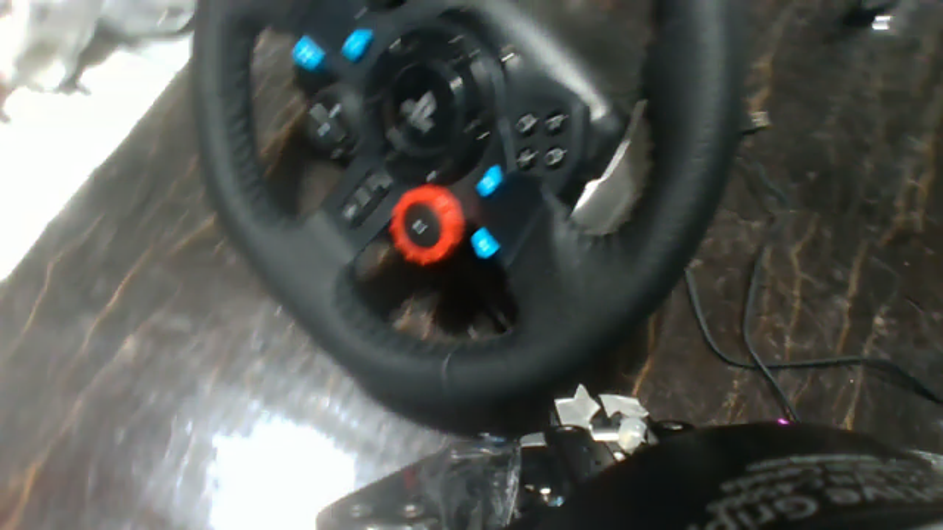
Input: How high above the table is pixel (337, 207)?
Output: 11.4cm
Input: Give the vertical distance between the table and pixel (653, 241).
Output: 20.5cm
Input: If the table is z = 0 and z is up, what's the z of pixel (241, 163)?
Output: 10.7cm
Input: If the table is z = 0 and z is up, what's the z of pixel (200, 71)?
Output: 13.2cm
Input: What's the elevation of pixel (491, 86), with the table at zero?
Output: 18.7cm
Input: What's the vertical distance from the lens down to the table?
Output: 43.0cm
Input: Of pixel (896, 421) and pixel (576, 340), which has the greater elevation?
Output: pixel (576, 340)
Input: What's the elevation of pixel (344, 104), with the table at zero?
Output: 14.5cm
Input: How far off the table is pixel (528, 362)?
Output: 14.9cm
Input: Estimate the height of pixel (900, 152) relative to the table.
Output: 0.0cm
